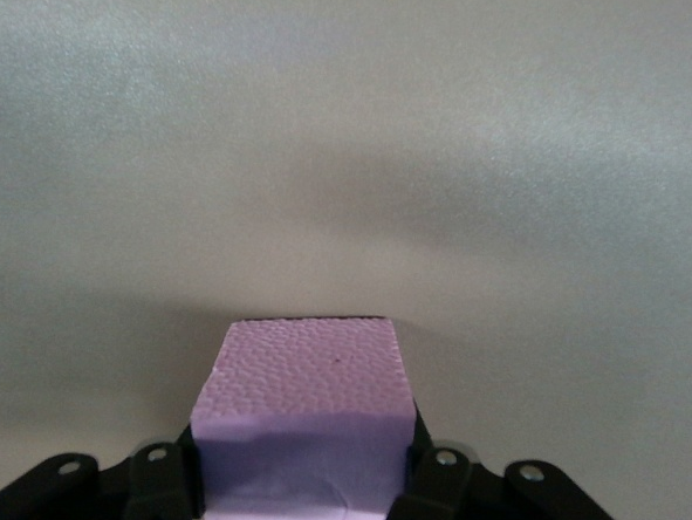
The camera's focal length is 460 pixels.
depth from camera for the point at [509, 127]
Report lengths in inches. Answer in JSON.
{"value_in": 6.2}
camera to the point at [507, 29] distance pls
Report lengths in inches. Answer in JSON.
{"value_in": 5.8}
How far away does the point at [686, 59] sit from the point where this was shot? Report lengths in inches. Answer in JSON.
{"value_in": 6.0}
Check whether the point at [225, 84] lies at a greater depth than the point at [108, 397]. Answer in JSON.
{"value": false}
